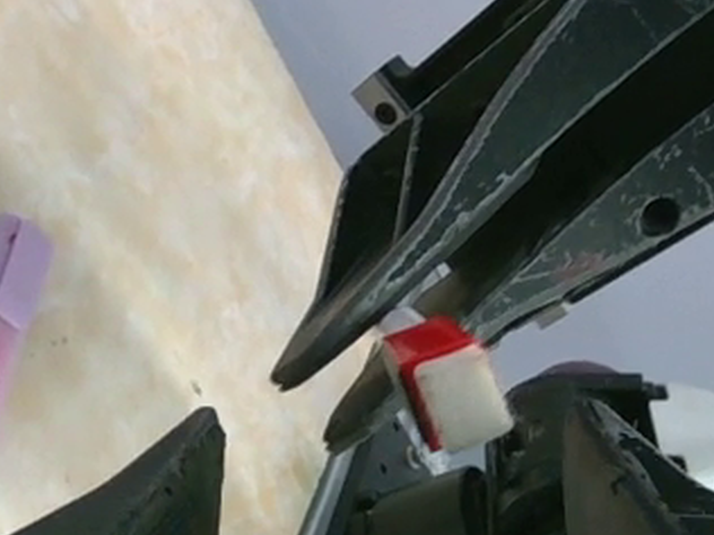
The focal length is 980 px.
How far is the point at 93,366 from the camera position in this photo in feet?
1.167

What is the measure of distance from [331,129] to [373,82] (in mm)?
464

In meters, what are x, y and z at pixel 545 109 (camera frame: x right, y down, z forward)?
(0.038, -0.031, 0.195)

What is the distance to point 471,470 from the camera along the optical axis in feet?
1.490

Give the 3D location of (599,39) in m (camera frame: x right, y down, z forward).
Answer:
(0.049, -0.046, 0.195)

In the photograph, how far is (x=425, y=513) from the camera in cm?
44.4

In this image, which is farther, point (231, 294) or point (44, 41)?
point (231, 294)

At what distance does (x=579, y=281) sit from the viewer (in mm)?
199

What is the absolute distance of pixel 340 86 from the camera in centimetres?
69.9

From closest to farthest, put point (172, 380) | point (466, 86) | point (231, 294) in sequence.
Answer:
point (466, 86)
point (172, 380)
point (231, 294)

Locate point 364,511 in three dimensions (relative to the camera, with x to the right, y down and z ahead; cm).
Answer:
(0.4, 11.8, 46.7)

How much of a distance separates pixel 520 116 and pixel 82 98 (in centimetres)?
26.9

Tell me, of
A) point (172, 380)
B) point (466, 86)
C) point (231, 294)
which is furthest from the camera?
point (231, 294)

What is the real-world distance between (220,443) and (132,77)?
1.147 ft

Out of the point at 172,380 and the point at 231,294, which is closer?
the point at 172,380

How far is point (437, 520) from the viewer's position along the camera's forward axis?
0.440 metres

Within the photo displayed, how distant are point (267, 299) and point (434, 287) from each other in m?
0.292

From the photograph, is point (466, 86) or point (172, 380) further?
point (172, 380)

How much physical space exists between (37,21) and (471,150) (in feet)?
0.901

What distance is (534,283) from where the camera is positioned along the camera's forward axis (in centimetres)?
19.7

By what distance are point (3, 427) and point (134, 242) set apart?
121mm

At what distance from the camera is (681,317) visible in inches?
28.50

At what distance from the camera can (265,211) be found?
0.531m
